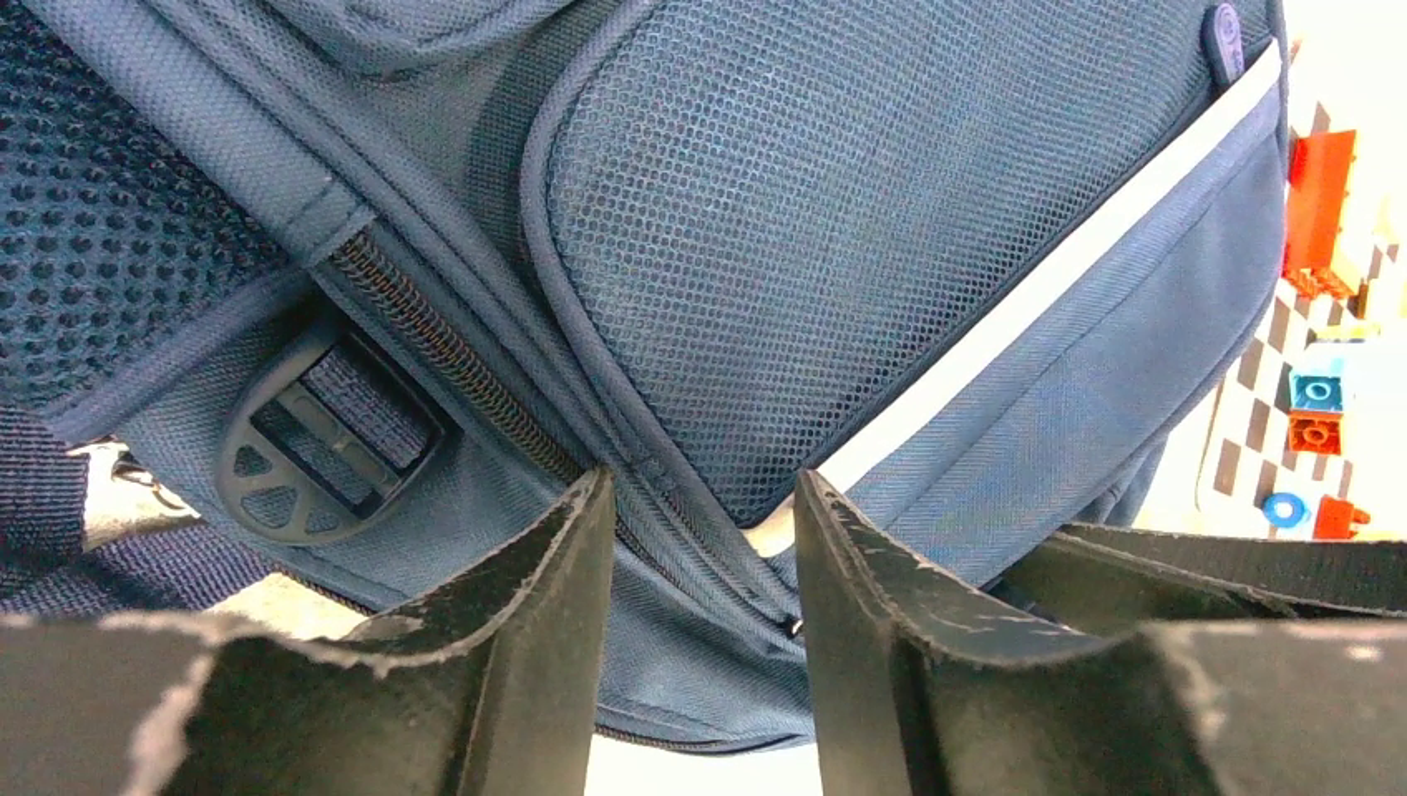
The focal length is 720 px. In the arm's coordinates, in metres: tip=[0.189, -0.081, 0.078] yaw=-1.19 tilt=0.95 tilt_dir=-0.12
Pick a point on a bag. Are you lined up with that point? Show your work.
Bag: at (447, 252)
Going straight down, the gripper lands at: (705, 489)
Gap right in the picture ≈ -0.050 m
Gap up in the picture ≈ 0.046 m
Picture right, in the arm's axes = (cos(yaw), sin(yaw)) = (cos(-1.19), sin(-1.19)) = (0.372, -0.928)
Picture up, in the arm's axes = (-sin(yaw), cos(yaw)) = (0.928, 0.372)
Move = gap right * picture right + gap up * picture up = -0.050 * (0.372, -0.928) + 0.046 * (0.928, 0.372) = (0.024, 0.064) m
Goal = tip + move = (0.189, -0.081) + (0.024, 0.064) = (0.213, -0.017) m
Length of the move = sqrt(0.024^2 + 0.064^2) = 0.068 m
Lined up (within 0.02 m)? 0.068 >= 0.02, so no
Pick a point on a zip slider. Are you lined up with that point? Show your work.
Zip slider: at (1223, 48)
Going straight down, the gripper lands at: (705, 489)
Gap right in the picture ≈ 0.152 m
Gap up in the picture ≈ 0.111 m
Picture right, in the arm's axes = (cos(yaw), sin(yaw)) = (cos(-1.19), sin(-1.19)) = (0.372, -0.928)
Picture up, in the arm's axes = (-sin(yaw), cos(yaw)) = (0.928, 0.372)
Move = gap right * picture right + gap up * picture up = 0.152 * (0.372, -0.928) + 0.111 * (0.928, 0.372) = (0.160, -0.100) m
Goal = tip + move = (0.189, -0.081) + (0.160, -0.100) = (0.349, -0.181) m
Length of the move = sqrt(0.160^2 + (-0.100)^2) = 0.189 m
Lined up (within 0.02 m)? 0.189 >= 0.02, so no
